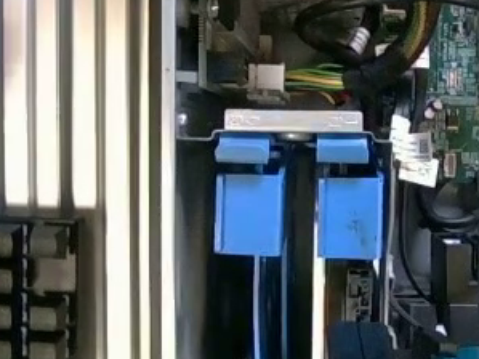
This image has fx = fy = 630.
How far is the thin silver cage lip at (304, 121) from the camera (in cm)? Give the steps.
True span ~ 4.4 cm
Opposite edges: (225, 121), (362, 121)
Apparent span = 362 - 225 = 137 px
Distance from the camera = focal length * true span / apparent span = 630 * 4.4 / 137 = 20.2 cm
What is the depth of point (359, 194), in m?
0.20
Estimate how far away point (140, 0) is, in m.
0.36
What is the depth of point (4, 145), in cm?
36.9
